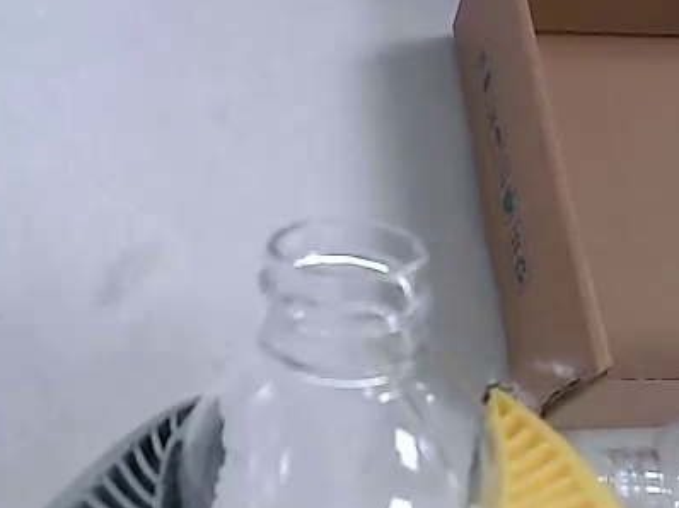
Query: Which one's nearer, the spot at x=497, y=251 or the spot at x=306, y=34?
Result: The spot at x=497, y=251.
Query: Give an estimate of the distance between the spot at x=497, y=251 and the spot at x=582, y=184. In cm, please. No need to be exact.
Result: 5 centimetres.
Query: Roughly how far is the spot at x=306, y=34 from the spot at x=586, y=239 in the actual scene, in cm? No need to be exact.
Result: 13 centimetres.
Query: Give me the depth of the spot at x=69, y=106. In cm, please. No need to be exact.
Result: 28 centimetres.
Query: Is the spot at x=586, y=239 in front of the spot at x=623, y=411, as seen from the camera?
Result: Nope.
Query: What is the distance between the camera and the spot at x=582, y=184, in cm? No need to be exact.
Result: 29 centimetres.
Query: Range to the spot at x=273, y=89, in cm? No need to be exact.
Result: 29 centimetres.
